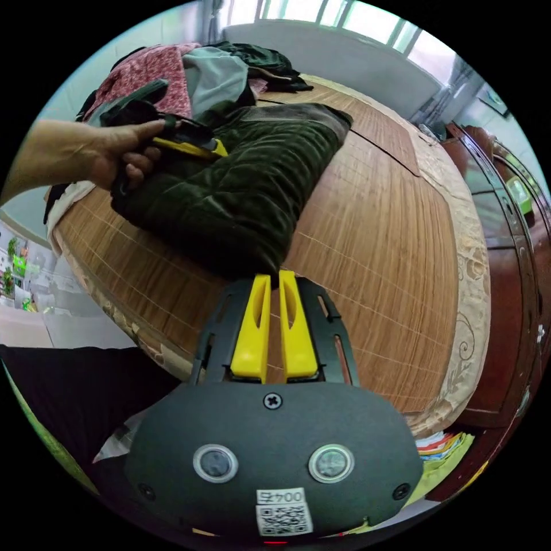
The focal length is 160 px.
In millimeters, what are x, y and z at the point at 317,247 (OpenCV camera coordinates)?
(61, -45, 227)

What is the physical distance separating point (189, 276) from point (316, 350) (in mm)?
193

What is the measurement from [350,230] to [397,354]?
227 millimetres

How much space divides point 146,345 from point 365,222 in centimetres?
40.7

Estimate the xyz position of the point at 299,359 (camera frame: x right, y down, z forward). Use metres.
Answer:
(0.010, 0.035, 0.062)

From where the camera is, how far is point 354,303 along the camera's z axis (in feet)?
0.705

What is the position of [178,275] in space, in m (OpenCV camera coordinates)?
(-0.135, -0.003, 0.196)

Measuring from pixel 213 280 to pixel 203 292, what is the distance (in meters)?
0.021

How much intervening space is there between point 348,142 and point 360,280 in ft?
1.220

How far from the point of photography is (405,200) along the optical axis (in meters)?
0.288

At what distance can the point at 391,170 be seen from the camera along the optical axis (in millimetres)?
305

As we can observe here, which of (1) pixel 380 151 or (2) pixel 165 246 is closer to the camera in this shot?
(2) pixel 165 246

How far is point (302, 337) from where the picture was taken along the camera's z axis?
0.234ft

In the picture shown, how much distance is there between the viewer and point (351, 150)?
295 millimetres

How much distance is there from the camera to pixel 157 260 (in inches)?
7.71

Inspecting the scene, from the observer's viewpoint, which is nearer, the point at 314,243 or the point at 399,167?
the point at 314,243

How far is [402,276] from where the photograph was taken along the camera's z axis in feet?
0.780

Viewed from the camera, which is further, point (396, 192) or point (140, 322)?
point (396, 192)

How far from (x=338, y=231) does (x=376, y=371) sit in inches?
9.18

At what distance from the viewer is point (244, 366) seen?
59mm

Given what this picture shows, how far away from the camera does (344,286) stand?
0.717ft
